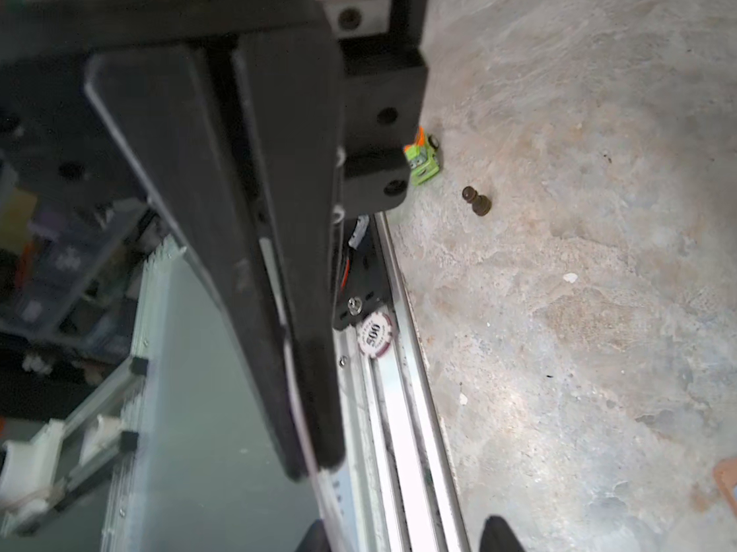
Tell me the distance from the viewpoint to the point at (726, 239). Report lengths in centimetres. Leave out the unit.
23.7
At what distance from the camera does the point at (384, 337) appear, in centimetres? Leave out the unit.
39.8
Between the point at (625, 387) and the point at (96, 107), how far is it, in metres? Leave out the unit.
0.274
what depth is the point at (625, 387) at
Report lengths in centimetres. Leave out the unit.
24.9
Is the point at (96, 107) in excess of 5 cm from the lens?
Yes
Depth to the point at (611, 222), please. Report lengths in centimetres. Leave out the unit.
28.9
